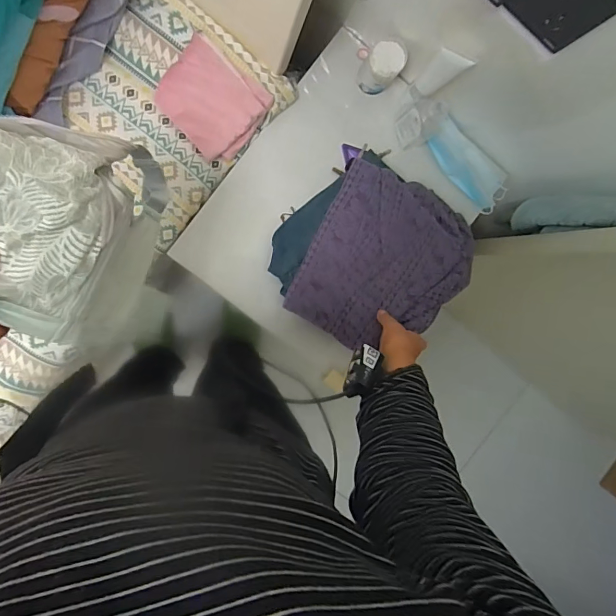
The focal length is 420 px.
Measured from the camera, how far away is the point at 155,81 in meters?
0.621

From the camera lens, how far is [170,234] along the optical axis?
0.671 metres

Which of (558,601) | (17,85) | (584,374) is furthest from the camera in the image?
(558,601)

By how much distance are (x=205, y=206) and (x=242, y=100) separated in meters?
0.171

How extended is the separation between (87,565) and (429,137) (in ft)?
2.363

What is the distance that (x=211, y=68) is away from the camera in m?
0.596

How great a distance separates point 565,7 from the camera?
44.4 centimetres

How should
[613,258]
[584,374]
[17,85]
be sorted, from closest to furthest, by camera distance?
[17,85] → [613,258] → [584,374]

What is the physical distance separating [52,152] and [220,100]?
35.4 cm

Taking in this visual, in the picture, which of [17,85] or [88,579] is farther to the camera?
[17,85]

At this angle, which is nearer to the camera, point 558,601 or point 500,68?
point 500,68

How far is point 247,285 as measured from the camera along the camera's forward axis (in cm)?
70.5

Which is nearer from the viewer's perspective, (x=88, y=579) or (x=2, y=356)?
(x=88, y=579)

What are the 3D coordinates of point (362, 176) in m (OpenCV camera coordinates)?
(0.079, -0.204, 0.640)

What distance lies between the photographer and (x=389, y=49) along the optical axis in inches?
24.05

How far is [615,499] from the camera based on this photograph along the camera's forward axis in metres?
1.601

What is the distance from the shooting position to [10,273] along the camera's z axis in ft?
1.040

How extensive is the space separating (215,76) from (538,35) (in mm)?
414

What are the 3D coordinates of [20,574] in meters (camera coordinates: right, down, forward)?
(-0.113, 0.103, 0.155)

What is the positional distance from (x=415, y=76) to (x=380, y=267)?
1.005ft

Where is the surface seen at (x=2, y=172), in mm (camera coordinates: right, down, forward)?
(-241, -107, 301)

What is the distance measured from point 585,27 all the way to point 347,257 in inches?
14.48

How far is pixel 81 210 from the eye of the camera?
12.96 inches
